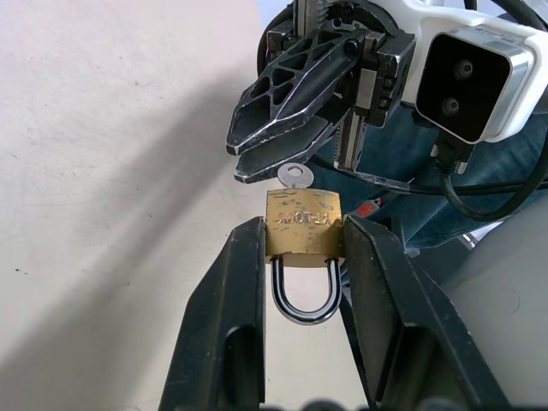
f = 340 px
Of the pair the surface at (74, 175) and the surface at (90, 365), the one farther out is the surface at (74, 175).
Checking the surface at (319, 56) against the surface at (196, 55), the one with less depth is the surface at (319, 56).
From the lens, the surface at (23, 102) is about 151 mm away.
